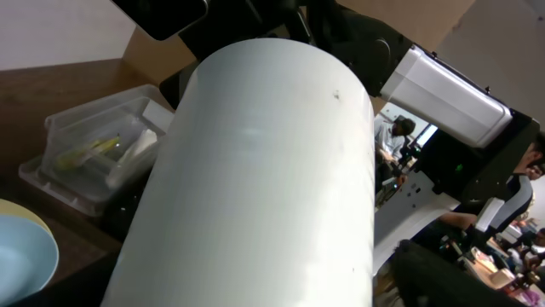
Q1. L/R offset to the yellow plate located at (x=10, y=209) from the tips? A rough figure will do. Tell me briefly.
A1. Maybe 33 centimetres left.

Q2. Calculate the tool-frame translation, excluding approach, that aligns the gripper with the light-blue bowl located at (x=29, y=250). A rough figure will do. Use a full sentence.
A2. It's 29 centimetres left and 18 centimetres down in the gripper's frame.

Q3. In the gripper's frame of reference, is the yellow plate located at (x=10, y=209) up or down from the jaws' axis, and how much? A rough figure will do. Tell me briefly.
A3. You'd move 14 centimetres down.

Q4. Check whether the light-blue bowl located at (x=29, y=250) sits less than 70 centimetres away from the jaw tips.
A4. Yes

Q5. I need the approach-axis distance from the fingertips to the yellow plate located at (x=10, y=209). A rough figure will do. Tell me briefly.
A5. Roughly 20 centimetres ahead of the tips.

